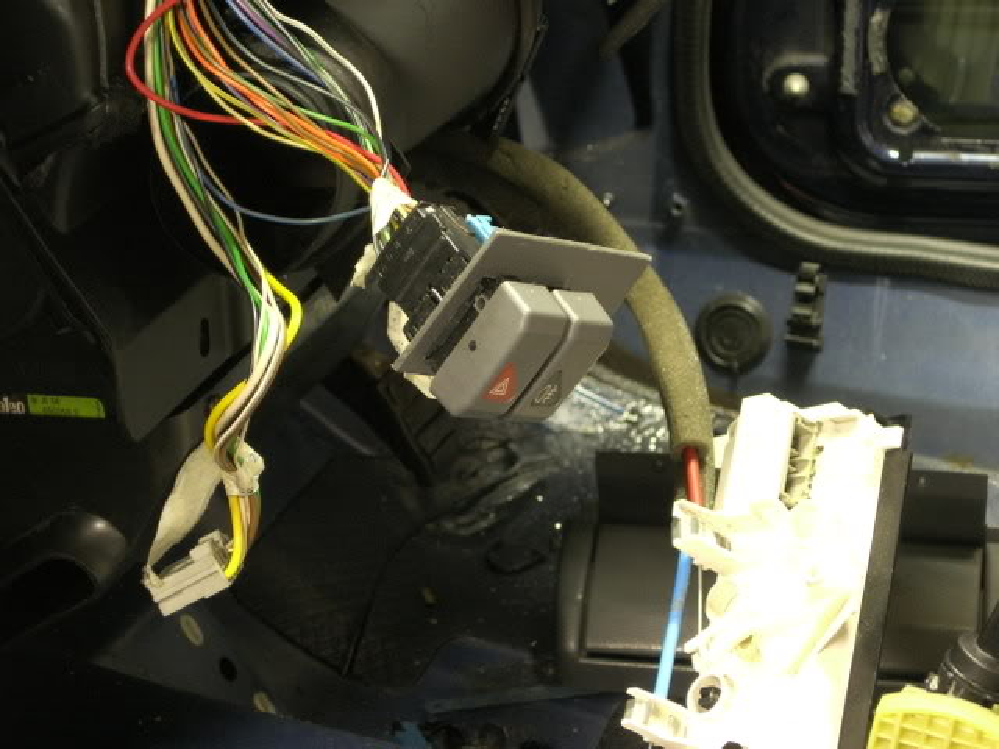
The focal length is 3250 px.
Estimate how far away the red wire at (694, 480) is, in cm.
100.0
